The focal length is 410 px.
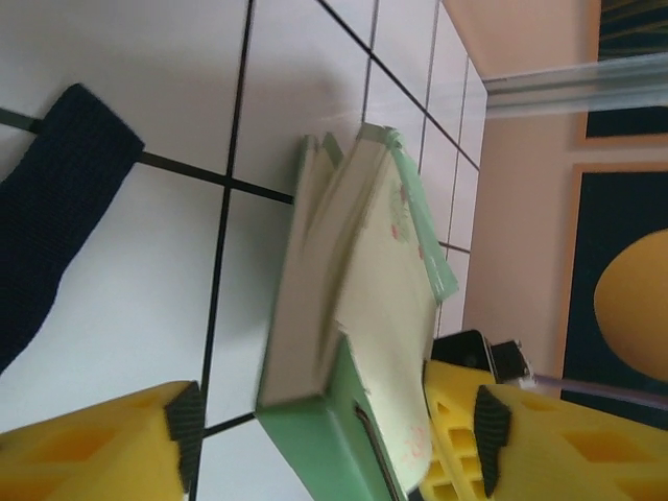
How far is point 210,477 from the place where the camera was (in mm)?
168

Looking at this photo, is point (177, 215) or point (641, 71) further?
point (641, 71)

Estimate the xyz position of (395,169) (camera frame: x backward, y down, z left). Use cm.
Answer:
(-17.7, -3.6, -2.7)

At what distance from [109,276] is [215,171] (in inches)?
2.14

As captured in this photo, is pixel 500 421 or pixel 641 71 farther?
pixel 641 71

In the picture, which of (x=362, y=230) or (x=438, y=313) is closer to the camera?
(x=362, y=230)

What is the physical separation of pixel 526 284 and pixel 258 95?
1.557ft

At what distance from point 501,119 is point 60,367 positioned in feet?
1.917

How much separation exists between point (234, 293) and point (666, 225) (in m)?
0.521

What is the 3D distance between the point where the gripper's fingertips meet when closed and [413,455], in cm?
7.2

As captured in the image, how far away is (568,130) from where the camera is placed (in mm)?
523

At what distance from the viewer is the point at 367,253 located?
135mm

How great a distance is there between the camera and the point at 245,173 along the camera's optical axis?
169mm

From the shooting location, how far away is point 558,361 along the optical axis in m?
0.514

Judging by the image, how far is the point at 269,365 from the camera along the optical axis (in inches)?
3.83

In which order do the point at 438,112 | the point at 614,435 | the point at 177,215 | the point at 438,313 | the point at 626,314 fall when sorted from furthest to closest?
the point at 626,314
the point at 438,313
the point at 438,112
the point at 177,215
the point at 614,435

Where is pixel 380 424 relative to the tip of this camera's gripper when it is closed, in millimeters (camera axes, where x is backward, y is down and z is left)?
(-33, 19, -14)

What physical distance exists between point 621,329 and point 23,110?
582 mm

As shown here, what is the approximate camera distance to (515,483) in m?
0.074

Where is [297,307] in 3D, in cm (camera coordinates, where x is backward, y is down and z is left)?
(-11.0, 1.4, 0.9)

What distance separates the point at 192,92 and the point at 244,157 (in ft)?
0.106

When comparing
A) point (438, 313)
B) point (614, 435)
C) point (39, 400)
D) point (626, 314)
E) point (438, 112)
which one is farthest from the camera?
point (626, 314)

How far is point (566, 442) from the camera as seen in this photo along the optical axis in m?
0.067

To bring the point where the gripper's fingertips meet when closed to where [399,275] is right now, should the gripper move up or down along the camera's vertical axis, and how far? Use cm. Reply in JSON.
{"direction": "up", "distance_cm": 2.5}

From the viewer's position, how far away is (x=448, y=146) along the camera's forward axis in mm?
392

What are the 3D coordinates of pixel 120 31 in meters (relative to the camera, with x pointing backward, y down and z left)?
(-0.121, -0.065, 0.063)

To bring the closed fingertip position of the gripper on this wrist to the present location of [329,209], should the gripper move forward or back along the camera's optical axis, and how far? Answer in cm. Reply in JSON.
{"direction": "forward", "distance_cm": 4.8}
